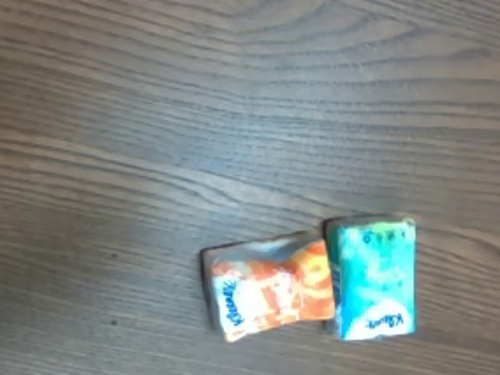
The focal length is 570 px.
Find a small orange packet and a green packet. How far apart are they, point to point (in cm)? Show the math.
Small orange packet: pixel (268, 275), depth ≈ 34.1 cm
Green packet: pixel (368, 238), depth ≈ 34.9 cm
Offset across the image ≈ 6.6 cm
Depth offset = 34.9 − 34.1 = 0.8 cm
Distance = √(offset across the image² + depth offset²) = √(6.6² + 0.8²) = 6.6 cm
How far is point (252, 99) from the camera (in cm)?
35.7
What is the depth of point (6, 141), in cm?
33.9
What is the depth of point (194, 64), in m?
0.349
